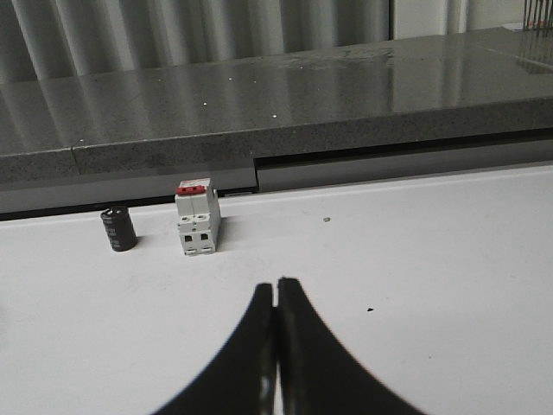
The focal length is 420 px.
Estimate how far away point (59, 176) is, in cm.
56.7
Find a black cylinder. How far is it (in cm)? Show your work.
Position in the image: (116, 218)
Edges: (112, 208), (127, 249)
Span in the image = sqrt((127 - 112)^2 + (249 - 208)^2) = 44 px
Actual span ≈ 5.1 cm
Depth = focal length * actual span / span in the image = 420 * 5.1 / 44 = 48.7 cm
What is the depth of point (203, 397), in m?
0.065
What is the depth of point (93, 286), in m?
0.445
